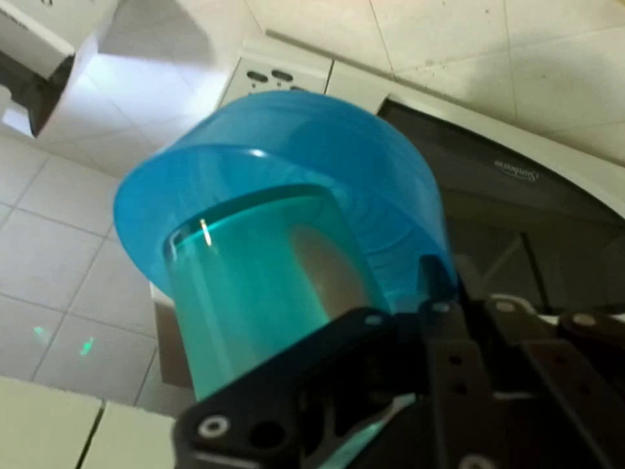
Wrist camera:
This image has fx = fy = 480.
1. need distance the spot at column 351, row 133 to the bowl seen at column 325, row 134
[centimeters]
1.0 cm.
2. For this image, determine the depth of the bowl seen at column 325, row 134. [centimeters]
14.7 cm.
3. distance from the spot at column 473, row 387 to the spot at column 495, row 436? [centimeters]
1.5 cm.
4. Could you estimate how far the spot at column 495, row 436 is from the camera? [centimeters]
7.2 cm.
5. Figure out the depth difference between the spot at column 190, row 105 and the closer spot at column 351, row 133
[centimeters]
40.3 cm.
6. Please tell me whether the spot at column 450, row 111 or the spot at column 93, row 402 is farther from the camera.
The spot at column 450, row 111.
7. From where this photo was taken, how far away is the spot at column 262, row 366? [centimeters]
10.3 cm.
